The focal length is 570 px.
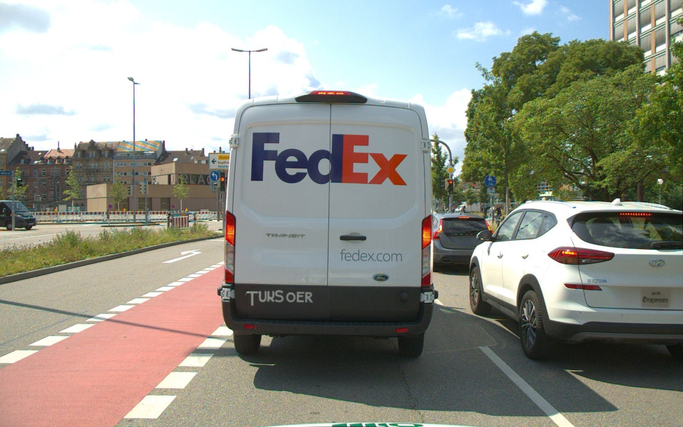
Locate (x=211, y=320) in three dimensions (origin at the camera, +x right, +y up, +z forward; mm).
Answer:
(-1881, -1458, 7962)

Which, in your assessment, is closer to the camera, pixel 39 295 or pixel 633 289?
pixel 633 289

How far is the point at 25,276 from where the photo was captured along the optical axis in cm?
1167

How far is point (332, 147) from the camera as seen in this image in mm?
5216

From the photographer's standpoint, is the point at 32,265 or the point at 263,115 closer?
the point at 263,115

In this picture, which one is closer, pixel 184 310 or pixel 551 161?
pixel 184 310

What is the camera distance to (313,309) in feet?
16.6

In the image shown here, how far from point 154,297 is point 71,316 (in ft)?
6.44

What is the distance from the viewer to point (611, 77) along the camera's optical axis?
3105cm

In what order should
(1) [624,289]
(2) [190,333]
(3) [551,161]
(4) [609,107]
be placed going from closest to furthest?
(1) [624,289]
(2) [190,333]
(4) [609,107]
(3) [551,161]

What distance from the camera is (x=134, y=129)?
172ft

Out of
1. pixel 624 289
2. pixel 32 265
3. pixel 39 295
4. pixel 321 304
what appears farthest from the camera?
pixel 32 265

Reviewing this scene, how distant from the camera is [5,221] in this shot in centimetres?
4269

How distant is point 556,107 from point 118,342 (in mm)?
30180

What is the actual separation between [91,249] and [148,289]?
6583mm

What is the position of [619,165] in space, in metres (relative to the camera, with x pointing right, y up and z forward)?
(12.80, 2.01, 27.04)

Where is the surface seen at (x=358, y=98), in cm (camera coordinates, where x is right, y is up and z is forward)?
(10, 98, 525)

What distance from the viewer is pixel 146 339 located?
675 centimetres

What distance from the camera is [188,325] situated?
7610 mm

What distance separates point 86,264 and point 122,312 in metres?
6.92

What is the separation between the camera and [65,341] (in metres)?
6.50

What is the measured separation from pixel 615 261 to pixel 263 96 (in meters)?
3.60

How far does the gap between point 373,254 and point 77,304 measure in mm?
5931
